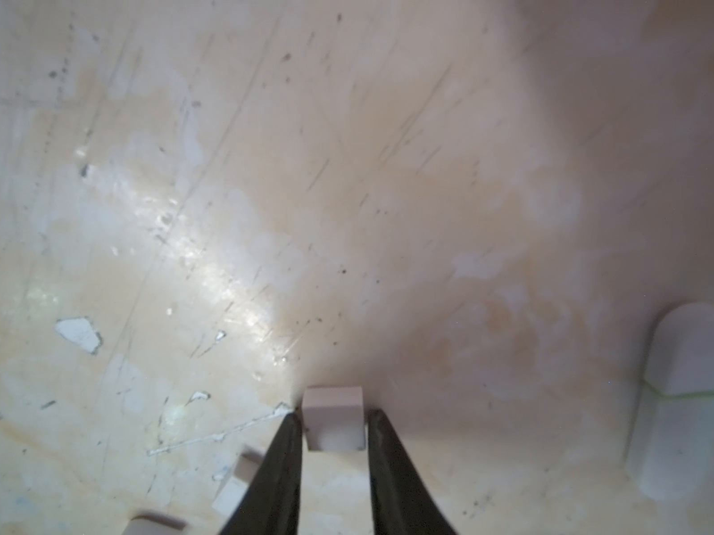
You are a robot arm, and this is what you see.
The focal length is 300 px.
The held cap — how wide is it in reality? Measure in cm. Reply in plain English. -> The span of the held cap from edge to edge is 1.9 cm.
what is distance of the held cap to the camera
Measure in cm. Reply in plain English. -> The held cap appears at a camera distance of 8.8 cm.
